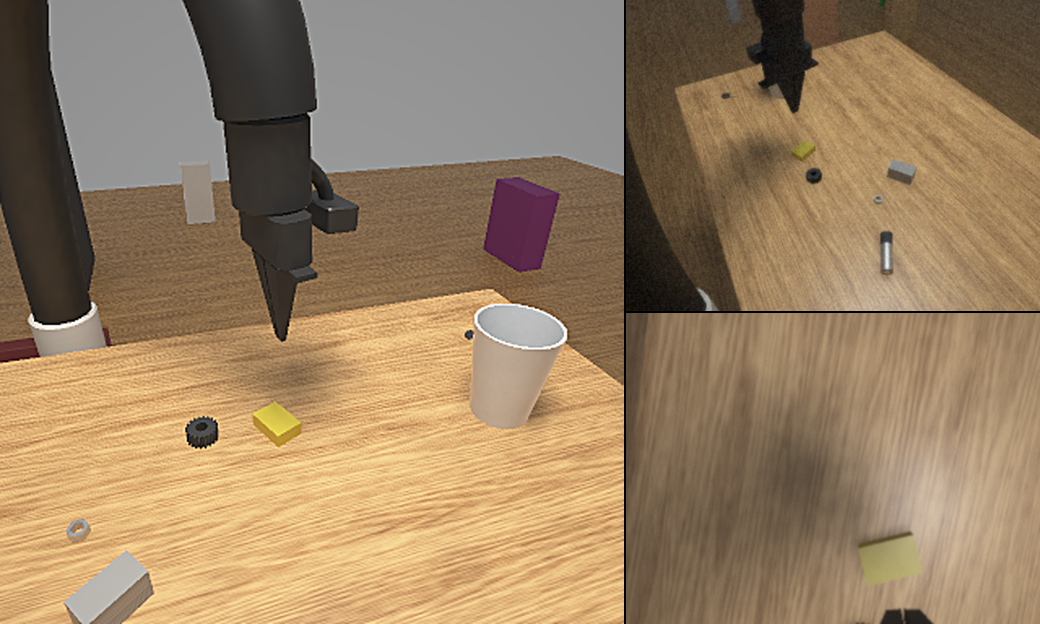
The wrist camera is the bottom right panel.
Input: The block at x=890, y=558 is how far from the camera, in centimeters?
Output: 18.9cm
Input: How far off is pixel x=718, y=491 from whoever took this picture, in centimeters?
Output: 22.9cm
Input: what depth is pixel x=691, y=568 at
Use centimeters.
Output: 22.9cm
Input: Please report the distance between the lens and pixel x=881, y=495. Use centimeters.
Output: 20.8cm
